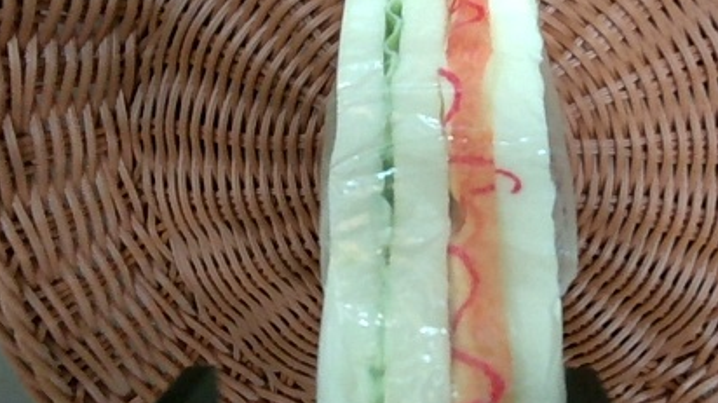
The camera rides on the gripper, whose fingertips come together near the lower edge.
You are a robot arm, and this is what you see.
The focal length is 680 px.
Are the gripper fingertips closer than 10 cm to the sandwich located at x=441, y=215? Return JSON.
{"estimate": true}

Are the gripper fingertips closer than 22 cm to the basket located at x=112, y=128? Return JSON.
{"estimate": true}

